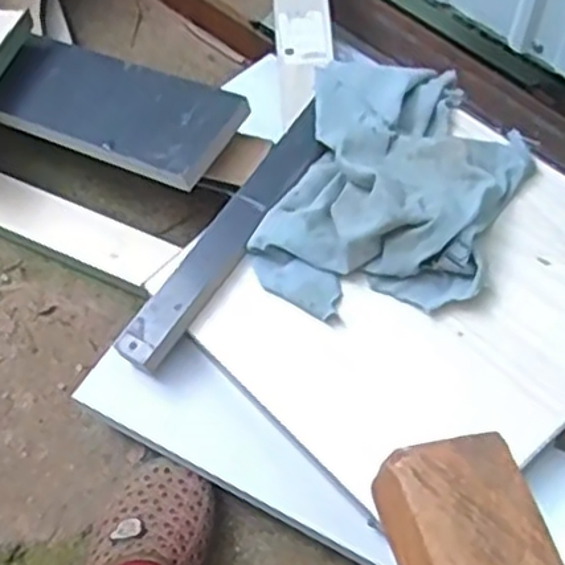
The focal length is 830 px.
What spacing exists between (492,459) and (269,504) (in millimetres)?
274

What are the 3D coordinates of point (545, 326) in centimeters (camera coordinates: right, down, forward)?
(18.3, 3.1, 57.8)

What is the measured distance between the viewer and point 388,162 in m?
0.637

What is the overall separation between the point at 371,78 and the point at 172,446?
0.343 metres

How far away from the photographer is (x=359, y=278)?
62.4 centimetres

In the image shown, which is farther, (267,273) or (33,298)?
(33,298)

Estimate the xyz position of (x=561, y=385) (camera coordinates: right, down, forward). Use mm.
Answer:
(186, 69, 553)

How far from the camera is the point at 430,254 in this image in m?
0.592

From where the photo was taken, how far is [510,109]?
2.675 feet

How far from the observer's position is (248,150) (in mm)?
730

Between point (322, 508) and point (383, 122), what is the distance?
0.305 m

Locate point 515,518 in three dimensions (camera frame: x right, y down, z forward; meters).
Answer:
(0.091, 0.092, 0.318)

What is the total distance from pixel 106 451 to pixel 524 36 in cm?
50.3

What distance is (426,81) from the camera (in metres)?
0.712

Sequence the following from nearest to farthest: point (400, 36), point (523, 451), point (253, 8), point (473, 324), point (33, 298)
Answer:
point (523, 451) → point (473, 324) → point (33, 298) → point (400, 36) → point (253, 8)

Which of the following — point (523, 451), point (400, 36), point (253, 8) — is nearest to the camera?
point (523, 451)

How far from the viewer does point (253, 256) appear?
0.641 meters

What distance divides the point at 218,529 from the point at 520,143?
0.373m

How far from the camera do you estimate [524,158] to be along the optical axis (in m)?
0.643

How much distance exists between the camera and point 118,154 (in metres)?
0.699

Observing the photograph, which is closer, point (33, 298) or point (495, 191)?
point (495, 191)

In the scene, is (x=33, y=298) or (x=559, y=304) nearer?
(x=559, y=304)

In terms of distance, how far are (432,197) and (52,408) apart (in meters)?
0.342
